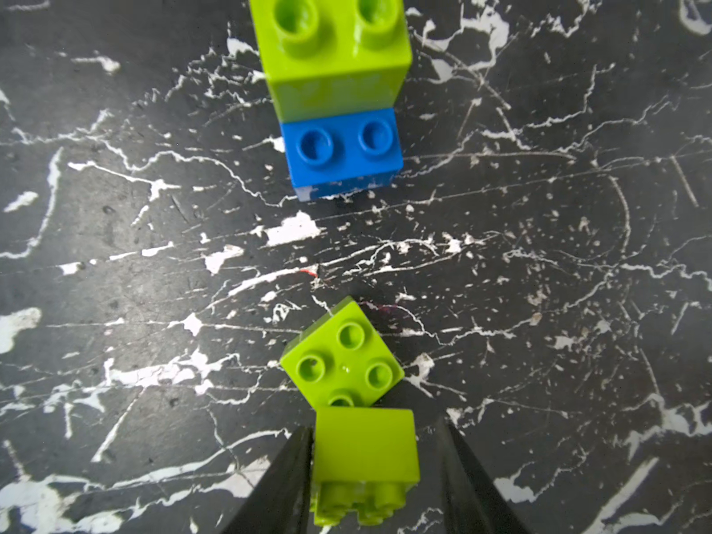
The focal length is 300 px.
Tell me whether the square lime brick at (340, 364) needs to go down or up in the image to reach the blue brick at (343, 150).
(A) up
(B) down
(A)
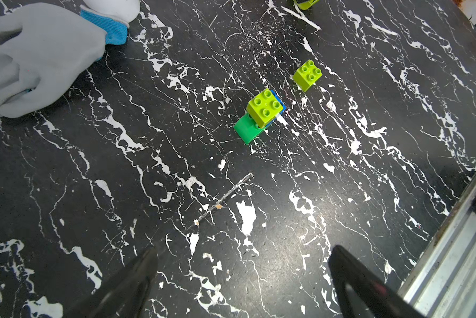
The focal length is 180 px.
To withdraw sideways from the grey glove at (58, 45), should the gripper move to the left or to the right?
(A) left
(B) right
(B)
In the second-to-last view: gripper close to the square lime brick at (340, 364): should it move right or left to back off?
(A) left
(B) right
(B)
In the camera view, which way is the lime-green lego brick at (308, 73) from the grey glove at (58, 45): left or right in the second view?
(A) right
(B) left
(A)
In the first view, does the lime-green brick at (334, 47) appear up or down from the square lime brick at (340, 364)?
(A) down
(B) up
(B)
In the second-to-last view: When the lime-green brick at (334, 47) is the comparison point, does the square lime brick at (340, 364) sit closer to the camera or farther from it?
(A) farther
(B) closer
(A)
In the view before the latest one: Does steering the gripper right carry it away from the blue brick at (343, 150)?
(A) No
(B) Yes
(B)
